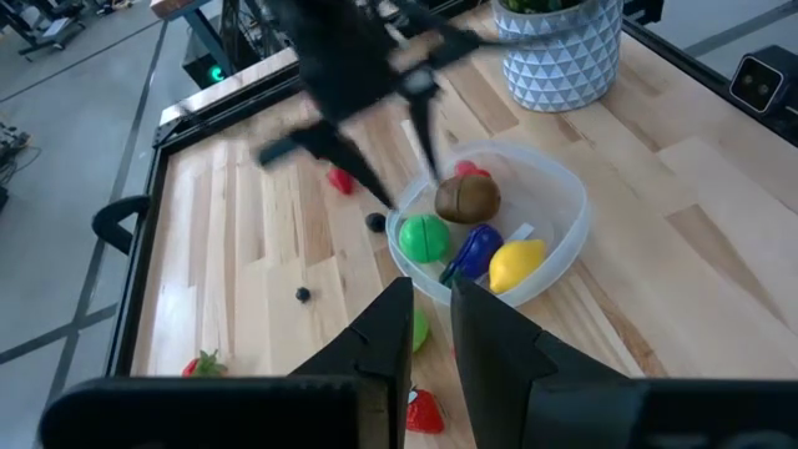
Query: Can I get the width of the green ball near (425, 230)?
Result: About 46 mm across.
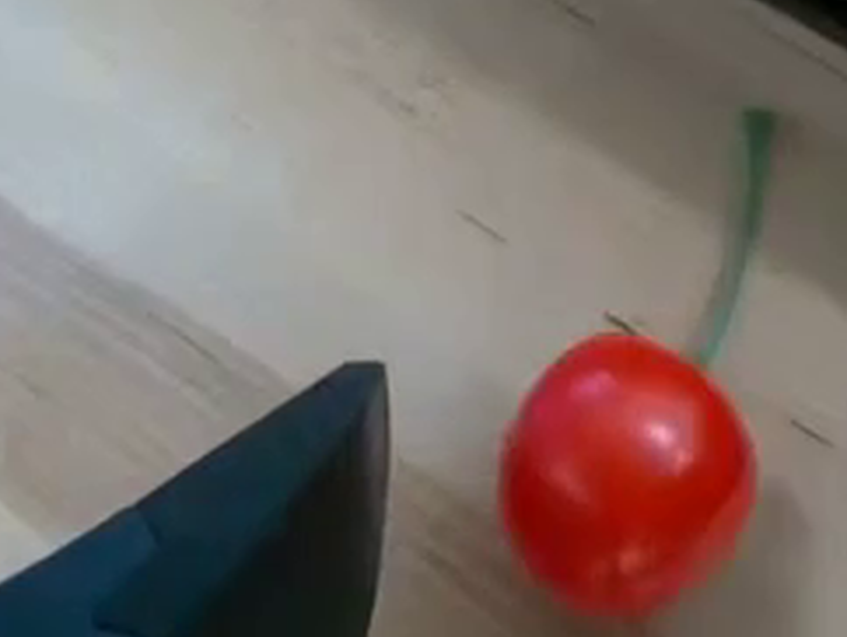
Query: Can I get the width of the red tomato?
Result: About 25 mm across.
